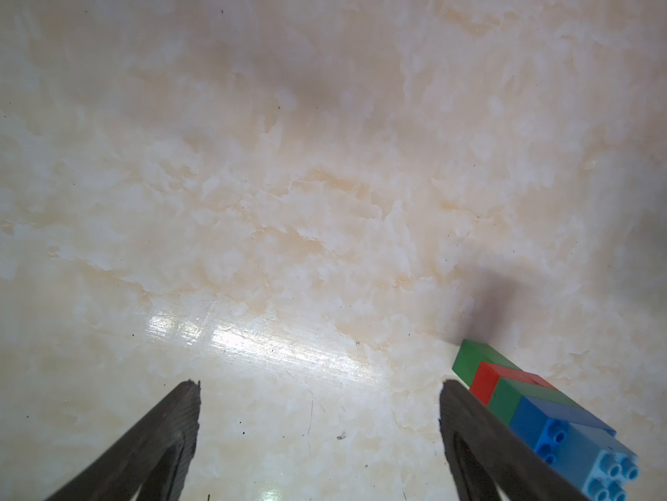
As the gripper's camera sees it, which way, up or down, to aim at the blue toy brick at (592, 461)?
a. down
b. up
a
In this picture, the blue toy brick at (592, 461) is left of the gripper or right?
a. right
b. left
a
Could you work out how far sideways the hand needs to shift to line up with the green block at (475, 352)?
a. left: 146 mm
b. right: 146 mm
b
